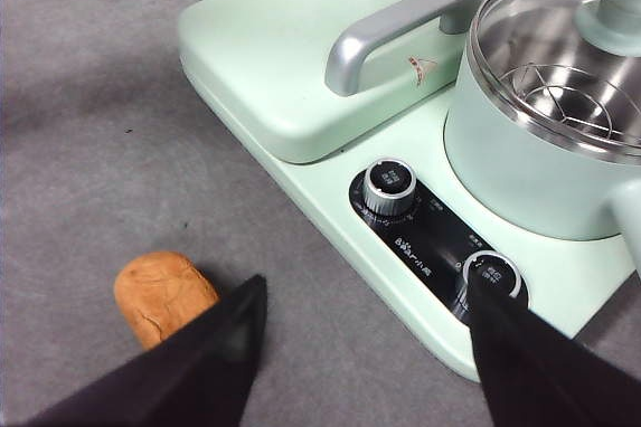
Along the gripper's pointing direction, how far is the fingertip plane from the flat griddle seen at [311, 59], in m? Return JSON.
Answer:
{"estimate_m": 0.262}
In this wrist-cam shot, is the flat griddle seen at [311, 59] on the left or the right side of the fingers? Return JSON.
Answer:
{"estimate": "left"}
